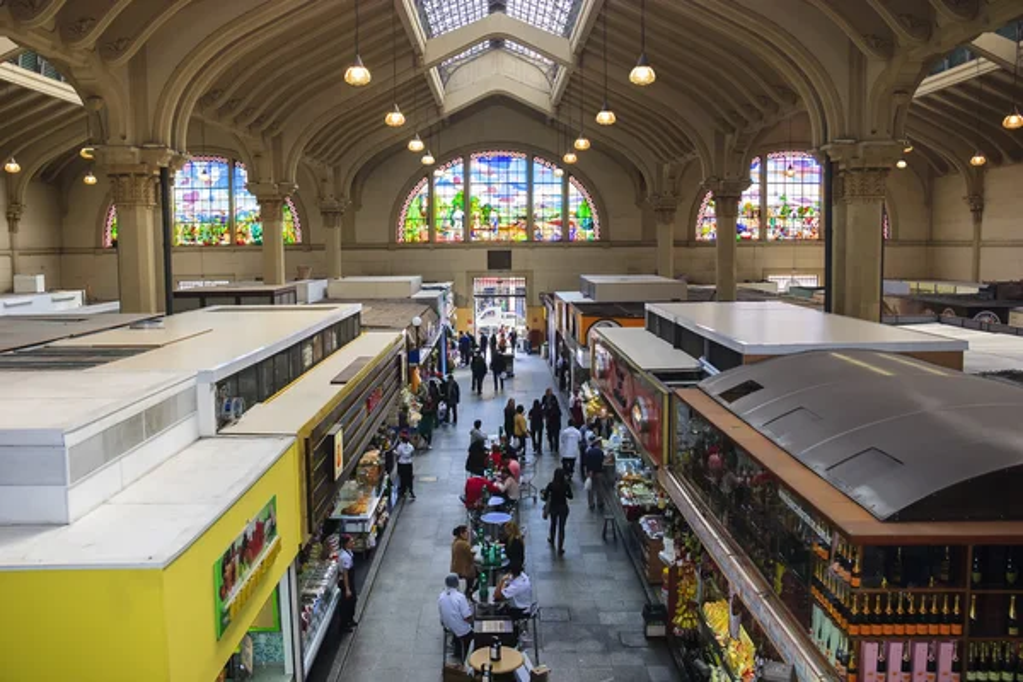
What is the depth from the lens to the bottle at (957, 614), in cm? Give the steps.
Edges: (957, 594), (957, 635)
True span parallel to the image plane ~ 16.9 cm
Apparent span = 635 - 594 = 41 px
Focal length ~ 930 px
Depth = focal length * true span / apparent span = 930 * 16.9 / 41 = 383.3 cm
